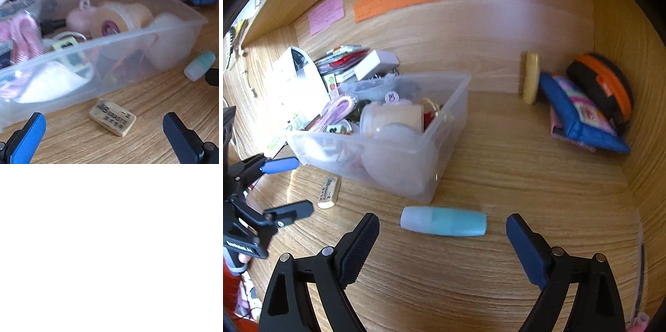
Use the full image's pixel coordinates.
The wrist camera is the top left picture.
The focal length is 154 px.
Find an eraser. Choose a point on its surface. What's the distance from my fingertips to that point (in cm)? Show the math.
Where the fingertips would meet: at (104, 111), depth ~ 13.1 cm
Eraser: at (112, 117), depth ~ 13.7 cm
Forward = object depth - fingertip depth = 13.7 - 13.1 = 0.6 cm
Right of the fingertips ~ 0.8 cm
Down from the fingertips ~ 0.8 cm
Distance = sqrt(forward**2 + right**2 + down**2) = sqrt(0.6**2 + 0.8**2 + 0.8**2) = 1.3 cm
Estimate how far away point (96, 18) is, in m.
0.180
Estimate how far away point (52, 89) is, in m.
0.127
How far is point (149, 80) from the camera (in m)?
0.178
